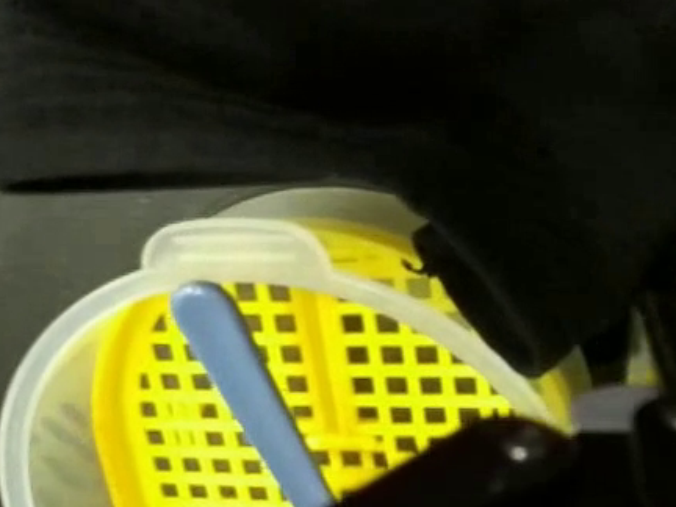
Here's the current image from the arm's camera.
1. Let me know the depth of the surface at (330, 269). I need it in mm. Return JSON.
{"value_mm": 283}
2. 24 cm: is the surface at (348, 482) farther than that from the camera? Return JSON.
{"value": true}
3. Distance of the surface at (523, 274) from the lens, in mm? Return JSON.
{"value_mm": 254}
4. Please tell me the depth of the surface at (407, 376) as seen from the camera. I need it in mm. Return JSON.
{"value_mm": 347}
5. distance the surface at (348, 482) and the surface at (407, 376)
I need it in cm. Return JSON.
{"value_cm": 5.2}
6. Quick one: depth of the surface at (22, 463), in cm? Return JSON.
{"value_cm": 34.7}
